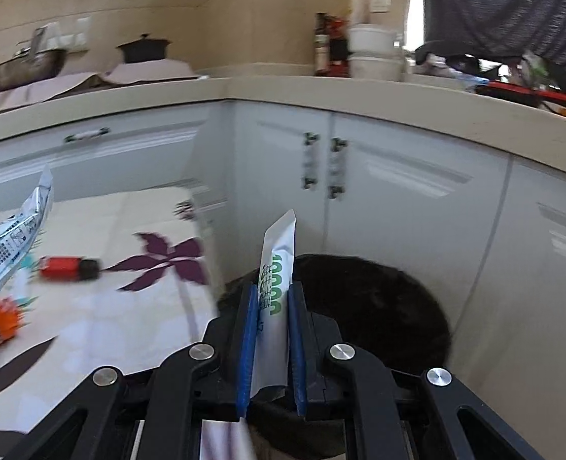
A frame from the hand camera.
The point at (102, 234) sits 350 mm from the camera.
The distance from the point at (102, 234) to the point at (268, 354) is 334 mm.
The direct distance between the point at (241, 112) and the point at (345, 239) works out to 455 mm.
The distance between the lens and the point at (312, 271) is 445 mm.
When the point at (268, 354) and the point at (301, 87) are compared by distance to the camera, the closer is the point at (268, 354).
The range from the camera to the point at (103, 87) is 642 mm.
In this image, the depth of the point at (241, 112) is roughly 811 mm.
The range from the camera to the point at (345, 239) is 626 mm.
